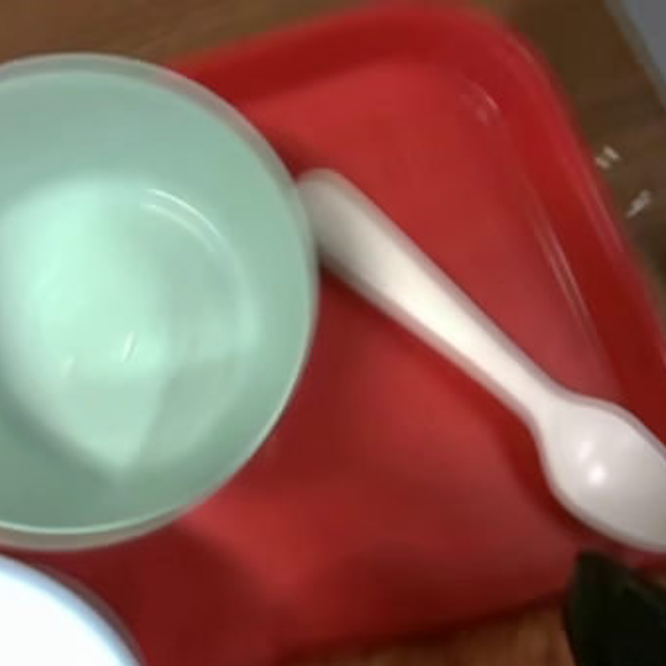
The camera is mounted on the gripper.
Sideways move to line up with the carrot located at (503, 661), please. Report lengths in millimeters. 62 mm to the right
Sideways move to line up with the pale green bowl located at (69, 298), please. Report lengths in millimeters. 61 mm to the left
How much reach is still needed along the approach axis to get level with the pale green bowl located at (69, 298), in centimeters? ~11.6 cm
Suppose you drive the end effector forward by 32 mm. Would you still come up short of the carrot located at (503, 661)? yes
